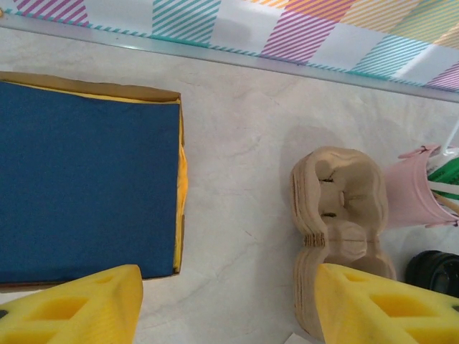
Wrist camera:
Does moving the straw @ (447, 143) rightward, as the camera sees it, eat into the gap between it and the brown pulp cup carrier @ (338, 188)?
No.
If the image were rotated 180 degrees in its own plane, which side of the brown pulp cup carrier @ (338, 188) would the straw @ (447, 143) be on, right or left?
Left.
